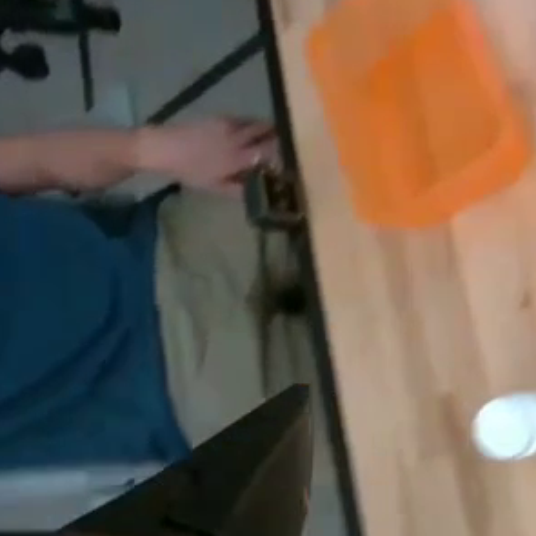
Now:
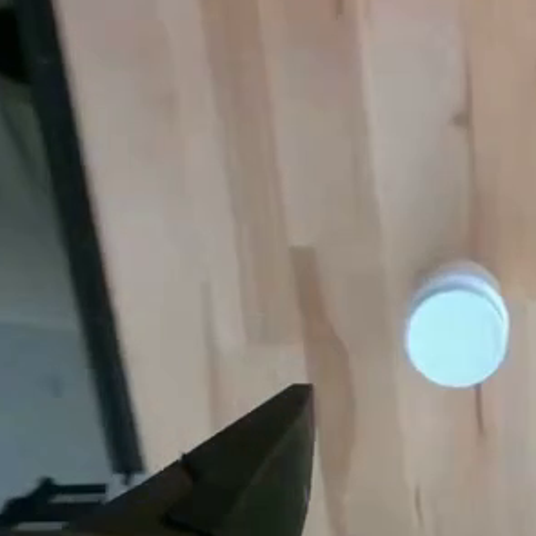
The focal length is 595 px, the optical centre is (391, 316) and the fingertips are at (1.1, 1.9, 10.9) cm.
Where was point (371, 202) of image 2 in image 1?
[480, 361]
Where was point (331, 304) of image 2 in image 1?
[465, 427]
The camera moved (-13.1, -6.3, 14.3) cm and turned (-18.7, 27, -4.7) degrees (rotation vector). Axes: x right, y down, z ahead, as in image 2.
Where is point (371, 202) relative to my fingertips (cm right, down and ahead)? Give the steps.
Match in image 1: (480, 361)
Lens distortion: small
With the camera's turn undone = (480, 361) rotated by (18.7, -27, 4.7) degrees = (192, 153)
Shift in x = 192 − 371 = -179 px
Pixels from centre = 192 − 391 = -199 px
Depth = (focal length × move right − pixels from centre × move ahead) ÷ shift = (595 × (-13.1) − (-199) × 14.3) ÷ (-179) = (-7794.5 − (-2845.7)) ÷ (-179) = -4948.8 ÷ (-179) = 27.6 cm
Right of the camera = (x − centre x) × depth ÷ focal length = (371 − 391) × 27.6 ÷ 595 = -0.9 cm
Down from the camera = (y − centre y) × depth ÷ focal length = (202 − 316) × 27.6 ÷ 595 = -5.3 cm
Offset = (right, down, depth) − fingertips = (-0.9, -5.3, 27.6) − (1.1, 1.9, 10.9) = (-2.0, -7.2, 16.7) cm
Is that point where the fingertips would close? no
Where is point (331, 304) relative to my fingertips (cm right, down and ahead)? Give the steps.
Match in image 1: (465, 427)
Lens distortion: small
With the camera's turn undone = (465, 427) rotated by (18.7, -27, 4.7) degrees = (172, 222)
Shift in x = 172 − 331 = -159 px
Pixels from centre = 172 − 391 = -219 px
Depth = (focal length × move right − pixels from centre × move ahead) ÷ shift = (595 × (-13.1) − (-219) × 14.3) ÷ (-159) = (-7794.5 − (-3131.7)) ÷ (-159) = -4662.8 ÷ (-159) = 29.3 cm
Right of the camera = (x − centre x) × depth ÷ focal length = (331 − 391) × 29.3 ÷ 595 = -3.0 cm
Down from the camera = (y − centre y) × depth ÷ focal length = (304 − 316) × 29.3 ÷ 595 = -0.6 cm
Offset = (right, down, depth) − fingertips = (-3.0, -0.6, 29.3) − (1.1, 1.9, 10.9) = (-4.1, -2.5, 18.4) cm
Is that point where the fingertips would close? no
